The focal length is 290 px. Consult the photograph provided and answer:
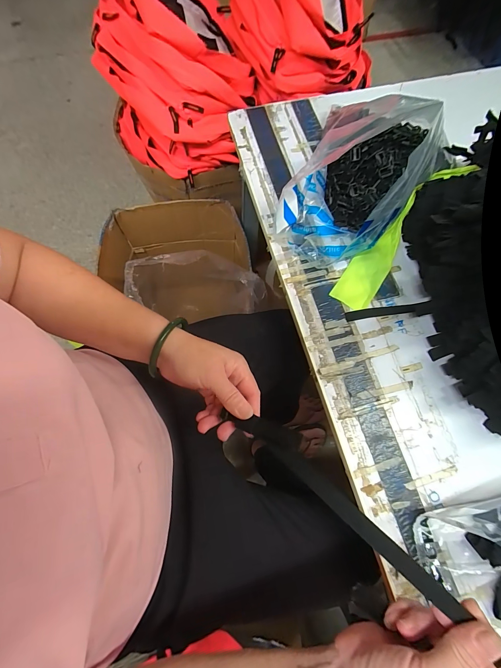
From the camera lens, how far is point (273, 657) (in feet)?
0.786

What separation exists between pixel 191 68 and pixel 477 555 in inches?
37.98

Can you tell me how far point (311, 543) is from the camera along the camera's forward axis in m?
0.407

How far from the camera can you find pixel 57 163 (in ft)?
5.381

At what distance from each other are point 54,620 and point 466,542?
1.384 ft

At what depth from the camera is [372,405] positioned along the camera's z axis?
0.400 meters

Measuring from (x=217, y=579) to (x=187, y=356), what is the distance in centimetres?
29.9

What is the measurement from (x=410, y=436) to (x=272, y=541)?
9.30 inches

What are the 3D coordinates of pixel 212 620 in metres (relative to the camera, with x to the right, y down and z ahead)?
(-0.046, 0.347, 0.357)

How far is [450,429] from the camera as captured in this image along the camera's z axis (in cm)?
39.3

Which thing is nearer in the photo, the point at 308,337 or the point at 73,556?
the point at 73,556

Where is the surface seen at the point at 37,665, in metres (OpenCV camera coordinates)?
(-0.104, 0.161, 0.144)

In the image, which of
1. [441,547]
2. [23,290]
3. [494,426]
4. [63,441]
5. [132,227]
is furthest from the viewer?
[132,227]

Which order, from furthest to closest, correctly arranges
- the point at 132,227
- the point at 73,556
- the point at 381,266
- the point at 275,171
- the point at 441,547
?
the point at 132,227 > the point at 275,171 > the point at 381,266 > the point at 441,547 > the point at 73,556

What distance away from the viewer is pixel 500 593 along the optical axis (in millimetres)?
330

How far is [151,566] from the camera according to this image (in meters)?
0.312

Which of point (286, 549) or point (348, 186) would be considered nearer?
point (286, 549)

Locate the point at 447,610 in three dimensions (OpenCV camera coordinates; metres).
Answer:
(0.142, 0.200, 0.213)

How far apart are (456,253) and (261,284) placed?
42.3cm

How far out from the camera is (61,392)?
225mm

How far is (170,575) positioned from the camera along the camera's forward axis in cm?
36.1

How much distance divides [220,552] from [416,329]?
0.417m

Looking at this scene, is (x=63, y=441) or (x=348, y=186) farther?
(x=348, y=186)
